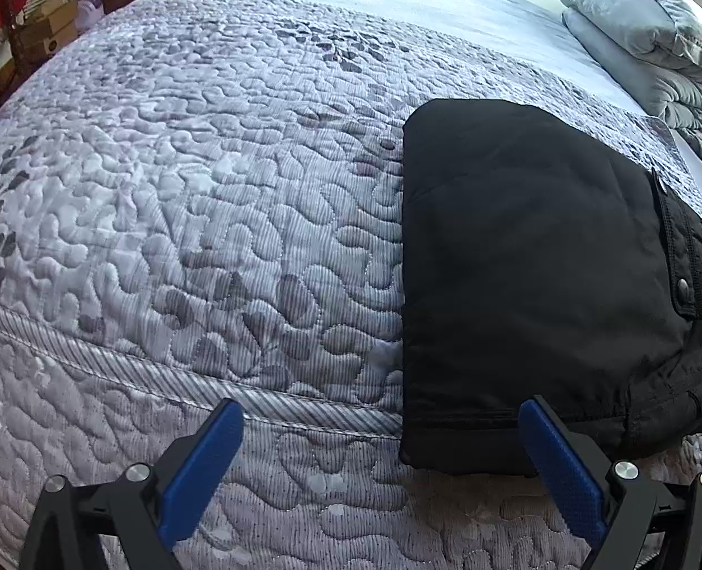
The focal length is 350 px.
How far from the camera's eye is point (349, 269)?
205 mm

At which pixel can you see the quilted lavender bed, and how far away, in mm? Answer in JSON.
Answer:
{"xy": [186, 200], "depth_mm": 207}

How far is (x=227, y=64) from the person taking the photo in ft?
0.982

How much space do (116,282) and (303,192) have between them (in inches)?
5.33

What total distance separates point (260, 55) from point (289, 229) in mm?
263

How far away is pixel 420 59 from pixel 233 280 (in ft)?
1.334

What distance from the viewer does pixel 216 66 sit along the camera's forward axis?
296mm

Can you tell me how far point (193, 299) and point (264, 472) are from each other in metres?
0.100

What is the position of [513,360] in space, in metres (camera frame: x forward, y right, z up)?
(0.132, 0.069, -0.032)

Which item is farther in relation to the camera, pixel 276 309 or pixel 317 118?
pixel 317 118

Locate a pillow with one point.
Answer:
(650, 43)

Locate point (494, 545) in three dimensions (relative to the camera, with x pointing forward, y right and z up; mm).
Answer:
(145, 80, -152)

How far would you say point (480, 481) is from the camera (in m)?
0.165

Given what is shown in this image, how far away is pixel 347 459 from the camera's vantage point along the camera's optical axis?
0.162m

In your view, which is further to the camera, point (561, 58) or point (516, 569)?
point (561, 58)

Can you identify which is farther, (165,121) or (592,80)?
(592,80)

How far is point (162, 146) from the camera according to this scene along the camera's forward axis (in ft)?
0.750

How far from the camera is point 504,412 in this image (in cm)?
12.5

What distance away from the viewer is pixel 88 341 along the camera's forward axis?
15.7cm
